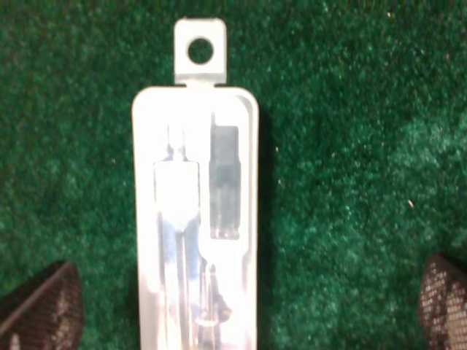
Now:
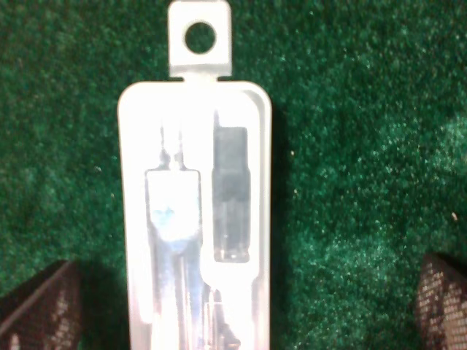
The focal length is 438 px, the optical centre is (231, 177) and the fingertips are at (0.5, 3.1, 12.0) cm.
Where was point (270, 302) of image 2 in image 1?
[257, 274]
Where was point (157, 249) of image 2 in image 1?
[162, 226]
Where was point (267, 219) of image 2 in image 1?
[255, 204]
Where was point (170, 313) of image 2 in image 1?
[172, 284]
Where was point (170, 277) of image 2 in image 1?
[173, 251]
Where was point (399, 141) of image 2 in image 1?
[365, 139]
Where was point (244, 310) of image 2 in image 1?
[235, 281]
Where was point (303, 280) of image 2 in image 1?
[286, 259]
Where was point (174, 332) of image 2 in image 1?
[176, 300]
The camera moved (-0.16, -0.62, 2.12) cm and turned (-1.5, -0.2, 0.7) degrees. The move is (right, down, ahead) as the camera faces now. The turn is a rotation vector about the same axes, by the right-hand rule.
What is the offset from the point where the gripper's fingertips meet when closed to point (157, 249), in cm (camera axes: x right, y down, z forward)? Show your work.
Match in image 1: (162, 226)
Lens distortion: small
Corrected for the turn = (162, 226) rotated by (1.5, 0.2, -0.7) degrees = (164, 215)
Shift in y = 215 - 249 = -34 px
Pixels from centre = 215 - 177 = 38 px
Depth = (focal length * move down - pixels from centre * move ahead) / shift = (438 * (-0.62) - 38 * 2.12) / (-34) = (-271.56 - 80.56) / (-34) = -352.12 / (-34) = 10.4 cm
Right of the camera = (x - centre x) * depth / focal length = (157 - 231) * 10.4 / 438 = -1.8 cm
Down from the camera = (y - centre y) * depth / focal length = (249 - 177) * 10.4 / 438 = 1.7 cm
Offset = (right, down, depth) - fingertips = (-1.8, 1.7, 10.4) - (0.5, 3.1, 12.0) = (-2.3, -1.4, -1.6) cm
Between the fingers? no
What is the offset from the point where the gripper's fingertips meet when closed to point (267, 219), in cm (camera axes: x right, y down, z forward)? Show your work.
Match in image 1: (255, 204)
Lens distortion: small
Corrected for the turn = (255, 204) rotated by (1.5, 0.2, -0.7) degrees = (257, 192)
Shift in y = 192 - 219 = -27 px
Pixels from centre = 192 - 177 = 15 px
Depth = (focal length * move down - pixels from centre * move ahead) / shift = (438 * (-0.62) - 15 * 2.12) / (-27) = (-271.56 - 31.8) / (-27) = -303.36 / (-27) = 11.2 cm
Right of the camera = (x - centre x) * depth / focal length = (267 - 231) * 11.2 / 438 = 0.9 cm
Down from the camera = (y - centre y) * depth / focal length = (219 - 177) * 11.2 / 438 = 1.1 cm
Offset = (right, down, depth) - fingertips = (0.9, 1.1, 11.2) - (0.5, 3.1, 12.0) = (0.4, -2.0, -0.8) cm
Between the fingers? no
